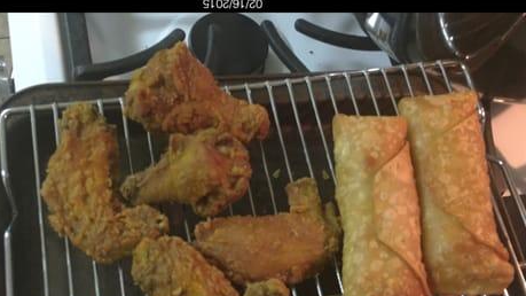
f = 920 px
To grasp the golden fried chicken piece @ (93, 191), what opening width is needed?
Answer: roughly 4.4 cm
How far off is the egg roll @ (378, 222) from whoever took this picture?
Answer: roughly 59.2 cm
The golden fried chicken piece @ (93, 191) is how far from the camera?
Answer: roughly 61.0 cm
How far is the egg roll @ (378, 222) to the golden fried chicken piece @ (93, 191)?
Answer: roughly 18.8 cm
